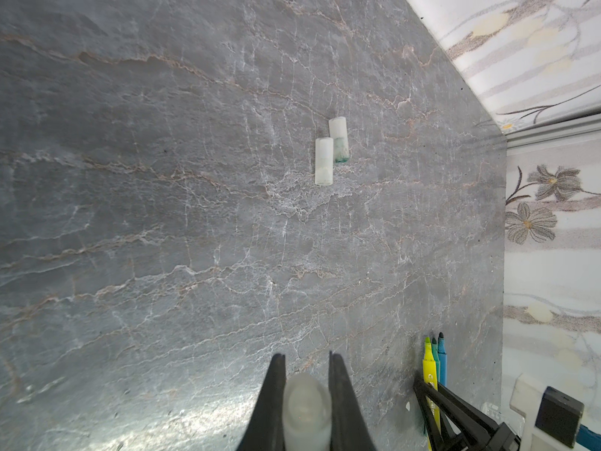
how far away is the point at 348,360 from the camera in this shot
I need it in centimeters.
24.2 centimeters

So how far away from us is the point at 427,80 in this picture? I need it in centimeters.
34.6 centimeters

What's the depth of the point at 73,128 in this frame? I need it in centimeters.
12.3 centimeters

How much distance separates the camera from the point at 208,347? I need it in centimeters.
16.1 centimeters

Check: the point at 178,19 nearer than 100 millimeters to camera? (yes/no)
no

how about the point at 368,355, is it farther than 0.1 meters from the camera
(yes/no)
yes

